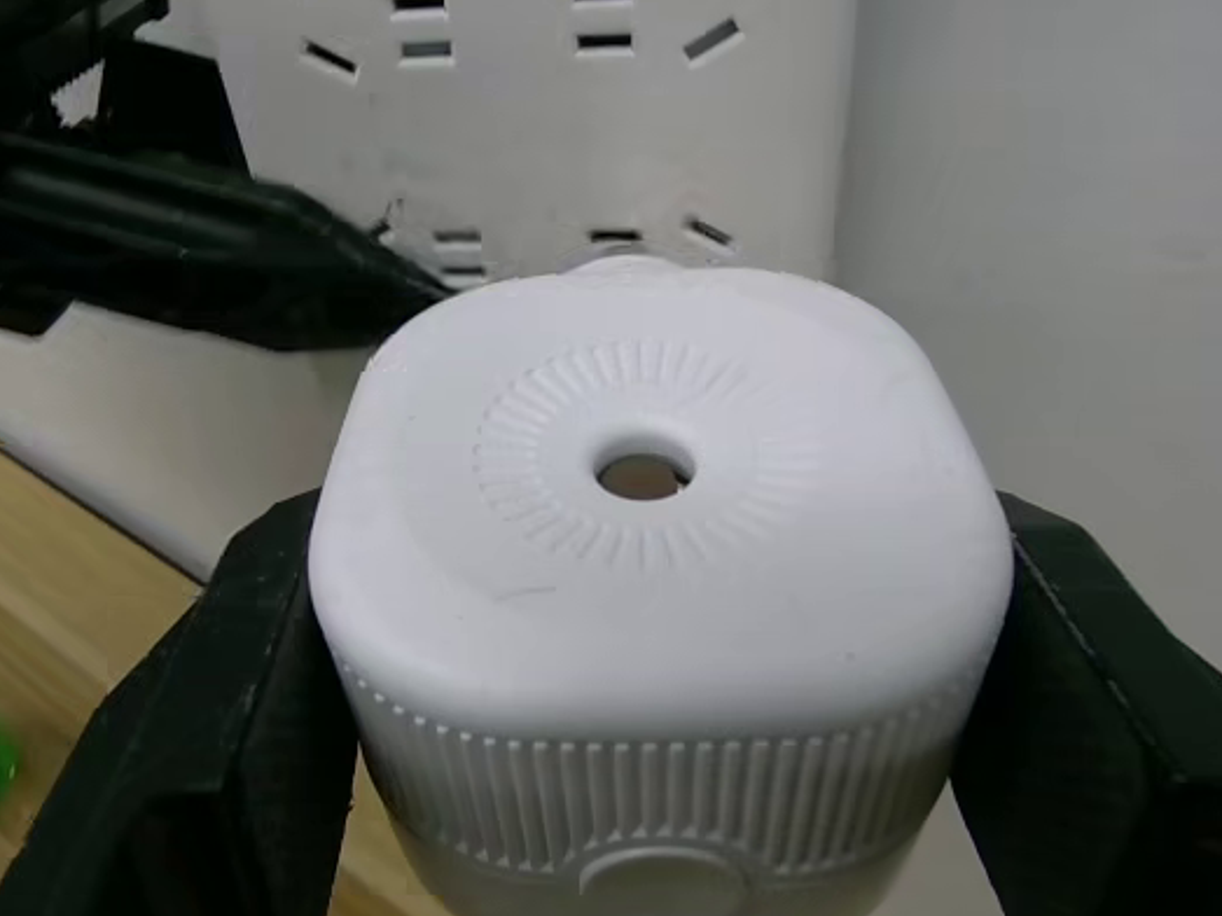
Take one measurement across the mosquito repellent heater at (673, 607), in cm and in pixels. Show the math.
Real size ~ 5.1 cm
Opposite edges: (316, 607), (1003, 607)
Size in the image = 1003 - 316 = 687 px
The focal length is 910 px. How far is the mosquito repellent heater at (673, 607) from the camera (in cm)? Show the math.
Distance from the camera = focal length * real size / size in the image = 910 * 5.1 / 687 = 6.8 cm
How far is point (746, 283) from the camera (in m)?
0.096
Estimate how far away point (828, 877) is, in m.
0.072
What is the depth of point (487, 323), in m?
0.092
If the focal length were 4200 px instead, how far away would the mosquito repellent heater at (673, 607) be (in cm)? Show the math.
Distance from the camera = focal length * real size / size in the image = 4200 * 5.1 / 687 = 31.2 cm
